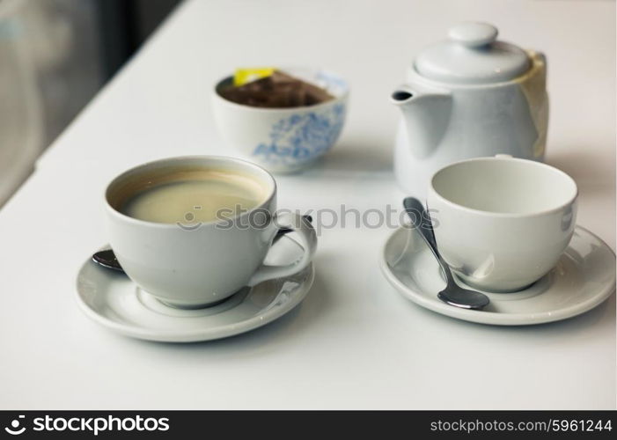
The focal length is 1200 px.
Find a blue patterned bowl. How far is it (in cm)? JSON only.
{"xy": [284, 125], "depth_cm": 93.8}
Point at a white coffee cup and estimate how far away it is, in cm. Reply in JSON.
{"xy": [201, 245], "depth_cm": 72.0}
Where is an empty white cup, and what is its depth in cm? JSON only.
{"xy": [502, 219], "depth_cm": 73.1}
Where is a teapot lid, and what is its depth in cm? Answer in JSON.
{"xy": [472, 56], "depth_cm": 88.3}
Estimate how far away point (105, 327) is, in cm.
73.8
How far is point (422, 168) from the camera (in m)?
0.907
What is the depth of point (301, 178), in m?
0.973
